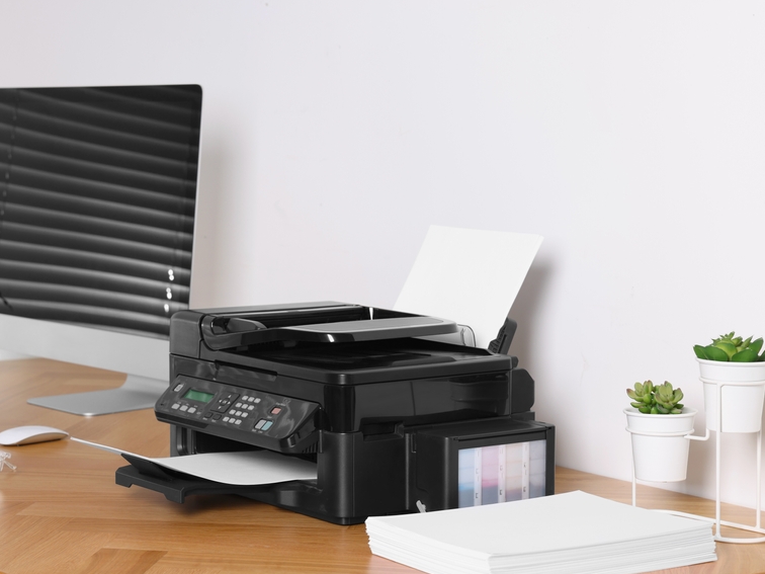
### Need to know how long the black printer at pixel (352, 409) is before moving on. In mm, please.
Somewhere around 457 millimeters.

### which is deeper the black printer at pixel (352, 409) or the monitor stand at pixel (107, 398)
The monitor stand, I'd say.

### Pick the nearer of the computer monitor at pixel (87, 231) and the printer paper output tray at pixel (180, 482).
The printer paper output tray is closer.

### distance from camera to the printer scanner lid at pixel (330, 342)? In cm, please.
200.1 centimeters from the camera.

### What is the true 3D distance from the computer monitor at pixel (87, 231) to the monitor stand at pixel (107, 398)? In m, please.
Looks like 0.276 meters.

